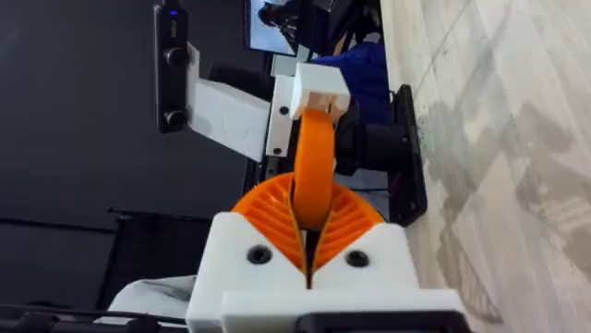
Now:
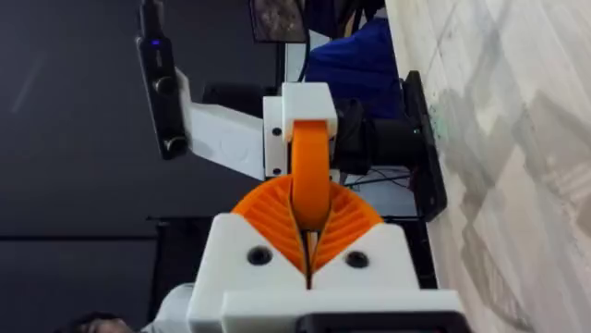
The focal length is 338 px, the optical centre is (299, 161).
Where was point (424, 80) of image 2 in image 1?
[415, 93]
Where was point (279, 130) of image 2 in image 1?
[286, 109]
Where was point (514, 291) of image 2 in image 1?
[487, 288]
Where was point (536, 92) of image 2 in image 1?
[524, 104]
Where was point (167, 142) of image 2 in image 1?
[167, 115]
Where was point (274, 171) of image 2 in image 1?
[274, 151]
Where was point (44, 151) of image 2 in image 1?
[6, 127]
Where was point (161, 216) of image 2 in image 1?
[124, 210]
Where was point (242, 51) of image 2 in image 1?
[230, 55]
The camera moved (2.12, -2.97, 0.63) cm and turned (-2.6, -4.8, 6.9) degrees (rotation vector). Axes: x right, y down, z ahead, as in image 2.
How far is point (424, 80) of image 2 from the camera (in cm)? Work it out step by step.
In image 1: (415, 93)
Lens distortion: small
With the camera's turn undone = (415, 93) rotated by (2.6, 4.8, -6.9) degrees = (439, 59)
Shift in y = 59 - 80 = -21 px
Pixels from centre = 59 - 161 = -102 px
Depth = (focal length * move down - pixels from centre * move ahead) / shift = (338 * (-2.97) - (-102) * 0.63) / (-21) = (-1003.86 - (-64.26)) / (-21) = -939.6 / (-21) = 44.7 cm
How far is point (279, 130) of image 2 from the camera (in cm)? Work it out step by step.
In image 1: (286, 109)
Lens distortion: small
With the camera's turn undone = (286, 109) rotated by (2.6, 4.8, -6.9) degrees = (307, 93)
Shift in y = 93 - 130 = -37 px
Pixels from centre = 93 - 161 = -68 px
Depth = (focal length * move down - pixels from centre * move ahead) / shift = (338 * (-2.97) - (-68) * 0.63) / (-37) = (-1003.86 - (-42.84)) / (-37) = -961.02 / (-37) = 26.0 cm
